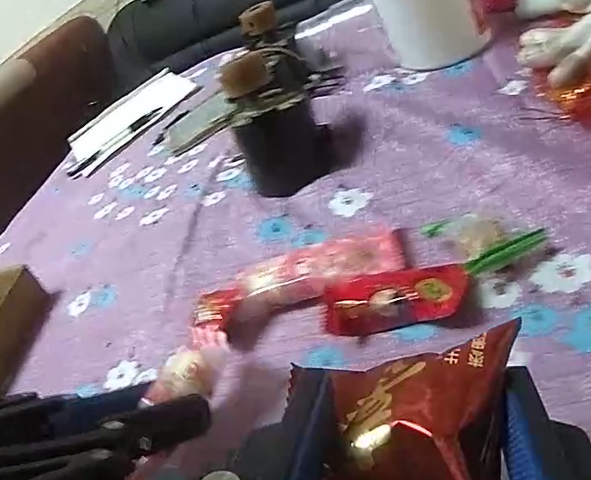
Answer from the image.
Prompt: So how far away from us is the surface at <48, 331> in this picture in millimetres? Answer in JSON.
Response: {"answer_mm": 385}

Prompt: Please verify whether the lens is less than 800 millimetres from the surface at <102, 229>. Answer in JSON.
Response: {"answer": true}

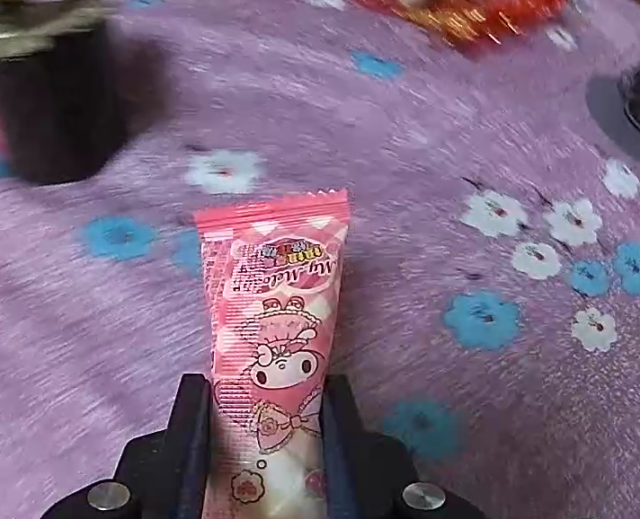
Prompt: So how far away from us is the surface at <316, 479> in this picture in millimetres? Answer in JSON.
Response: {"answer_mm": 108}

Prompt: Please verify whether the lens is less than 58 millimetres from the surface at <208, 402>. Answer in JSON.
Response: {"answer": false}

